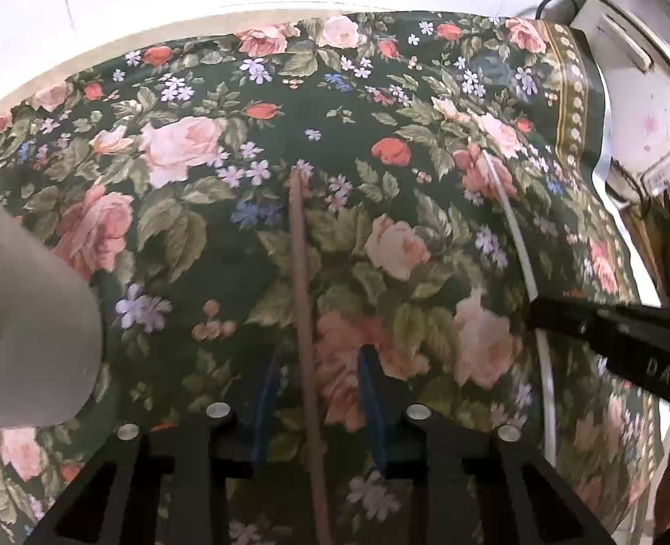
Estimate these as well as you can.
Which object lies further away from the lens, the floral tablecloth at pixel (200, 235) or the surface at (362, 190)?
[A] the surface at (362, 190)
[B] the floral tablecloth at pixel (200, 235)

[A] the surface at (362, 190)

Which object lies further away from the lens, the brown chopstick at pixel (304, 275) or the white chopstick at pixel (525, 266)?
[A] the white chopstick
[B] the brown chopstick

[A] the white chopstick

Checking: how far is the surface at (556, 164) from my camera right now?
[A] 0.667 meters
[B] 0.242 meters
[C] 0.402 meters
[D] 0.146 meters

[B] 0.242 meters

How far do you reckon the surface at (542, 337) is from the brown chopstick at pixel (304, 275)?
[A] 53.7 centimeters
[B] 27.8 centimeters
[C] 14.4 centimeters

[C] 14.4 centimeters

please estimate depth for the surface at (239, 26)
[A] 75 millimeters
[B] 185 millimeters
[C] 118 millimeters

[B] 185 millimeters

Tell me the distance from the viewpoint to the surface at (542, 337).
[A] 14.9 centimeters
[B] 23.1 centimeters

[A] 14.9 centimeters

